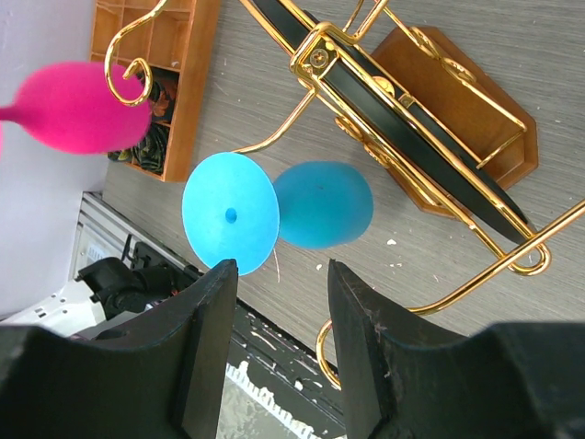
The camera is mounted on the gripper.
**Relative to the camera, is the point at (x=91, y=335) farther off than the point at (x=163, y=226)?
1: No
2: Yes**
1

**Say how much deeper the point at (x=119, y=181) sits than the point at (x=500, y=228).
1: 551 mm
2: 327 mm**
1

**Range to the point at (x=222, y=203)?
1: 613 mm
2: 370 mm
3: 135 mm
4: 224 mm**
4

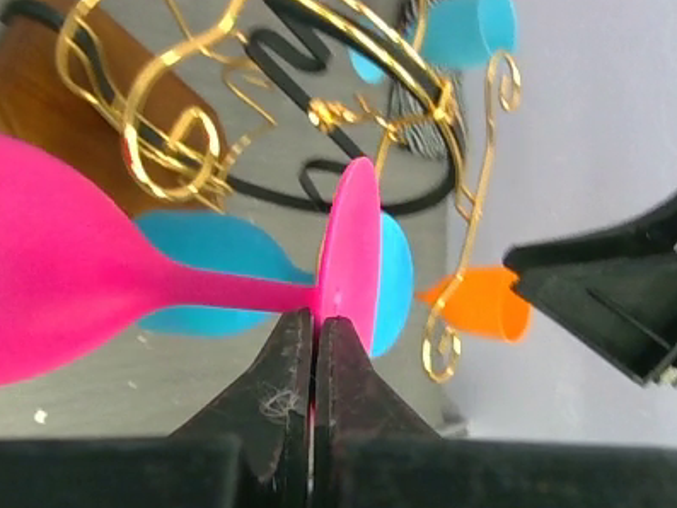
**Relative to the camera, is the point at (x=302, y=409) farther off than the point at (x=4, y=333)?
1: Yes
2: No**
2

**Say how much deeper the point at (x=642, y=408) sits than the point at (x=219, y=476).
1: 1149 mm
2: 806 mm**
2

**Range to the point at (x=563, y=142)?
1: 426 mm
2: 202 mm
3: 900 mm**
3

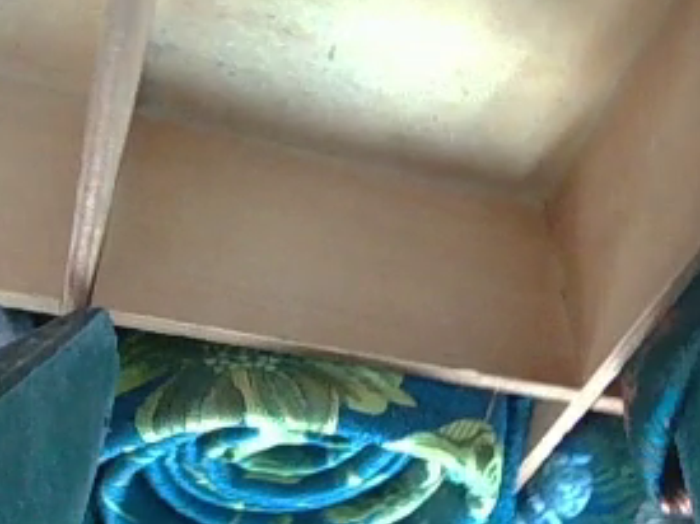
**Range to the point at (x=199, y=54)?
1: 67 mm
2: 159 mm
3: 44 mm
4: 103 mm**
2

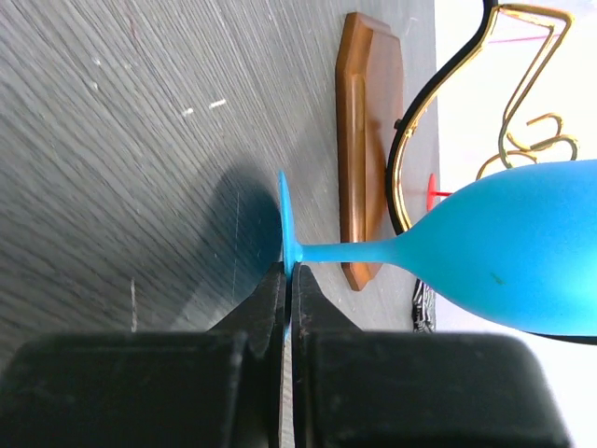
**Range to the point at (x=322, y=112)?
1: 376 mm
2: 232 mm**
2

